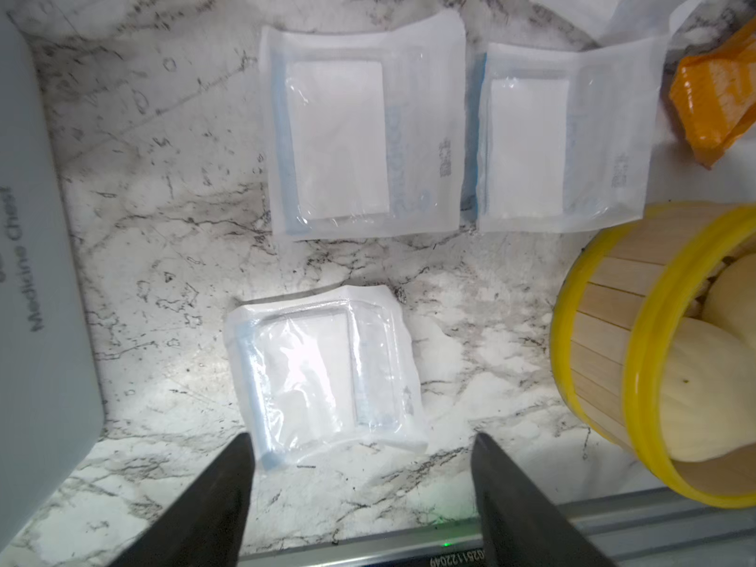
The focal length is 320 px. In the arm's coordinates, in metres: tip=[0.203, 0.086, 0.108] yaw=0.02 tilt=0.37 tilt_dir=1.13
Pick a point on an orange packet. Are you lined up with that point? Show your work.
Orange packet: pixel (731, 79)
Going straight down, the gripper lands at: (338, 341)
Error right in the picture ~ 0.238 m
Error up in the picture ~ 0.150 m
Picture right, in the arm's axes = (cos(yaw), sin(yaw)) = (cos(0.02), sin(0.02)) = (1.000, 0.020)
Picture up, in the arm's axes = (-sin(yaw), cos(yaw)) = (-0.020, 1.000)
Move = error right * picture right + error up * picture up = 0.238 * (1.000, 0.020) + 0.150 * (-0.020, 1.000) = (0.235, 0.155) m
Target = tip + move = (0.203, 0.086) + (0.235, 0.155) = (0.438, 0.241) m
Length of the move = sqrt(0.235**2 + 0.155**2) = 0.282 m
Lined up (within 0.02 m)? 0.282 >= 0.02, so no
